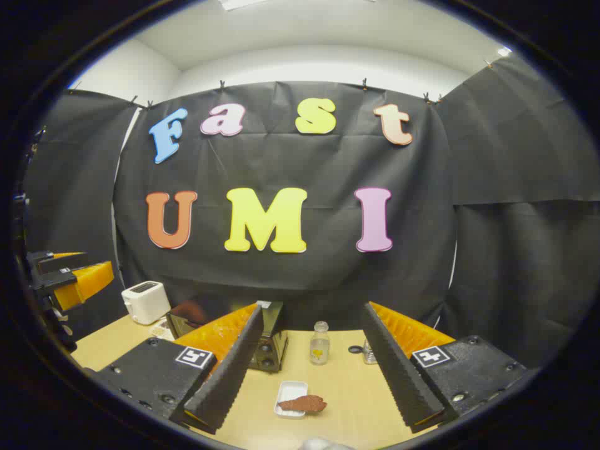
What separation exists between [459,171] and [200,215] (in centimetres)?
121.7

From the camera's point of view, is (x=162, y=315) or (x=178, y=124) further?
(x=178, y=124)

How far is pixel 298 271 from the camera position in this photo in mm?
805

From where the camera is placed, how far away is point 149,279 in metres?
0.852

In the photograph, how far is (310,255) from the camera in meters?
0.804

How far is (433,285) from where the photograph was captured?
2.443ft

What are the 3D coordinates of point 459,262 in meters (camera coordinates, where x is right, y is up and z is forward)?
(0.721, -0.190, 0.678)

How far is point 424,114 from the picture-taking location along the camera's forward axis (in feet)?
2.489

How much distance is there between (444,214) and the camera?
749mm

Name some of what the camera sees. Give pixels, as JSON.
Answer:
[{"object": "food", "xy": [303, 404]}]

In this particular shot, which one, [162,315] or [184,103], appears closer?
[162,315]

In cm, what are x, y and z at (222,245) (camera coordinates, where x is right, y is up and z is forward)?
(-33.8, -9.9, 82.5)

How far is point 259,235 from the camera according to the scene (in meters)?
0.825

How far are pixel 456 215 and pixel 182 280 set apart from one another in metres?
1.350

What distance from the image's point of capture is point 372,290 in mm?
779

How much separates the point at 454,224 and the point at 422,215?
19.4cm

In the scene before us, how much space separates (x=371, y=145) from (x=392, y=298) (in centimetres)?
78.1
